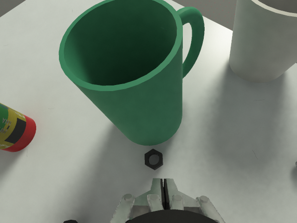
Prompt: Between the cup at pixel column 263, row 39 and the spot at column 234, row 67, which is nearer the lens? Use a full sentence.
Response: Weighing the spot at column 234, row 67 against the cup at pixel column 263, row 39 for camera distance, the nearer is the cup at pixel column 263, row 39.

Prompt: What's the as-the-crow-flies distance from the nut at pixel column 148, row 156 to the cup at pixel column 263, row 39? I need it in mm. Use a full sentence.
Response: Between the nut at pixel column 148, row 156 and the cup at pixel column 263, row 39, the distance is 133 millimetres.

Prompt: The spot at column 249, row 59: less than 100 millimetres from camera?
Response: no

Prompt: From the camera, how far is the mug at pixel column 128, row 55? I need it in mm. Use a full sentence.
Response: Looking through the camera, the mug at pixel column 128, row 55 is about 154 millimetres away.

